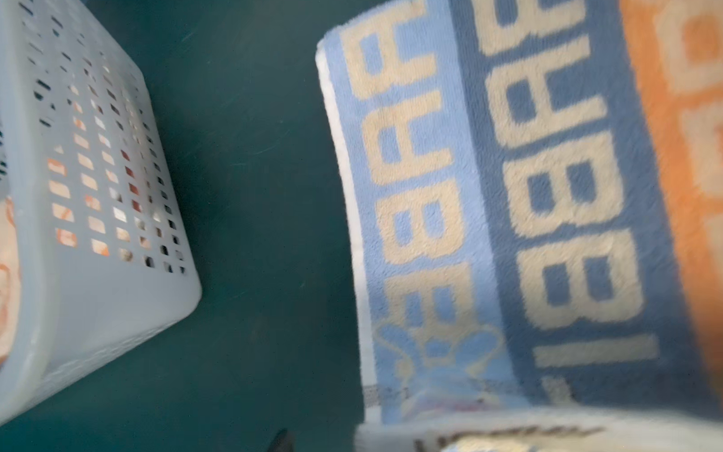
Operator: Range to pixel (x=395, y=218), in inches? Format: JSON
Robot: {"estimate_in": 6.2}
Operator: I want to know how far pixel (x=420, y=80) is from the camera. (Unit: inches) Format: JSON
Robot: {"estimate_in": 6.4}
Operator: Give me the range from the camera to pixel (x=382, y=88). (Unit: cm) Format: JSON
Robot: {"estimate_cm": 16.9}
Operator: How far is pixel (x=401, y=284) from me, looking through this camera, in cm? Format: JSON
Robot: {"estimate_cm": 14.9}
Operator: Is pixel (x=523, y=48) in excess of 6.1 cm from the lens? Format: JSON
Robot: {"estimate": true}
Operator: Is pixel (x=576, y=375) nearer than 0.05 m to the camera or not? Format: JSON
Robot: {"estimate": false}
